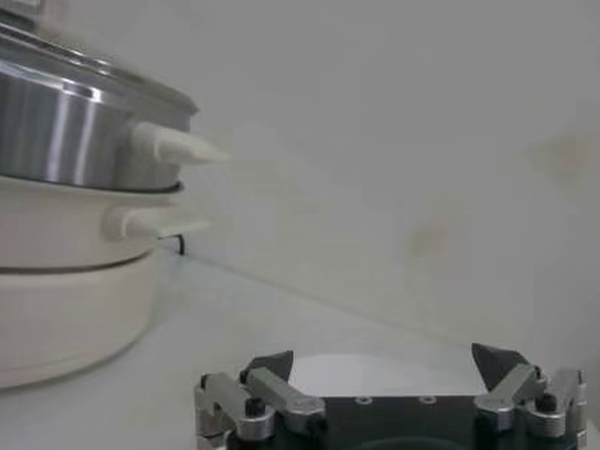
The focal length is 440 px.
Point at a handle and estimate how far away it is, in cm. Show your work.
Position in the image: (166, 146)
Edge pixels: (131, 136), (221, 160)
Apparent span = √((221 - 131)² + (160 - 136)²) = 93 px
Actual span ≈ 6.3 cm
Depth = focal length · actual span / apparent span = 440 · 6.3 / 93 = 29.8 cm
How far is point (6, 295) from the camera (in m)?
0.27
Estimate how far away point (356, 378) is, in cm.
44.3
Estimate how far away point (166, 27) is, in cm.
67.0
